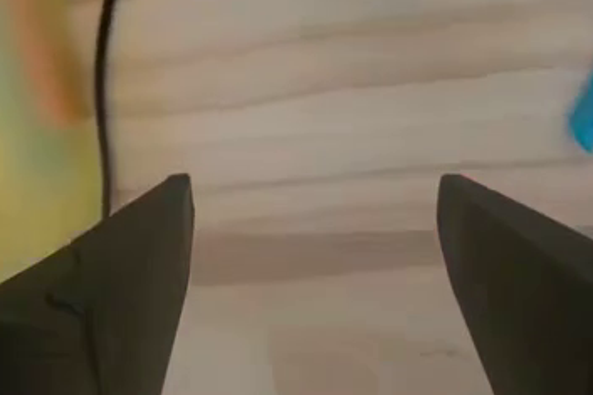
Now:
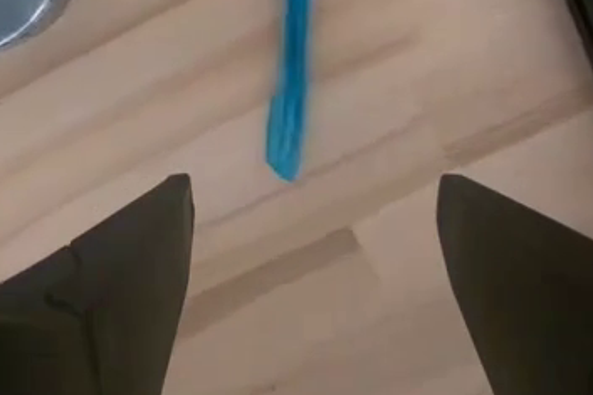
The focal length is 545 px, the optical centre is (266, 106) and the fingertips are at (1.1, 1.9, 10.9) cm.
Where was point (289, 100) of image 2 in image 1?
out of view
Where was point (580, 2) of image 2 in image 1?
out of view
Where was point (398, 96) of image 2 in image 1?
out of view
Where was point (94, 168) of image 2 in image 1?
[384, 67]
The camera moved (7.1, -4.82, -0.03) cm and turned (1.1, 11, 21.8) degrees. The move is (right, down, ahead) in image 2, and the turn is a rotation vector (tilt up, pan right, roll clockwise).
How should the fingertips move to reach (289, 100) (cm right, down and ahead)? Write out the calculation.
Same point in image 1: out of view, so can't triangulate
Estimated depth ≈ 21.9 cm
Right of the camera = (x − centre x) × depth / focal length = (289 − 266) × 21.9 / 545 = 0.9 cm
Down from the camera = (y − centre y) × depth / focal length = (100 − 106) × 21.9 / 545 = -0.2 cm
Offset = (right, down, depth) − fingertips = (0.9, -0.2, 21.9) − (1.1, 1.9, 10.9) = (-0.2, -2.1, 11.0) cm
Would the fingertips close on that exact spot? no
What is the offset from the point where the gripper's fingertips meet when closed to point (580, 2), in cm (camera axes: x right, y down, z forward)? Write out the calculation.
Same point in image 1: out of view, so can't triangulate
Estimated depth ≈ 20.4 cm
Right of the camera = (x − centre x) × depth / focal length = (580 − 266) × 20.4 / 545 = 11.8 cm
Down from the camera = (y − centre y) × depth / focal length = (2 − 106) × 20.4 / 545 = -3.9 cm
Offset = (right, down, depth) − fingertips = (11.8, -3.9, 20.4) − (1.1, 1.9, 10.9) = (10.7, -5.8, 9.5) cm
Would the fingertips close on that exact spot? no
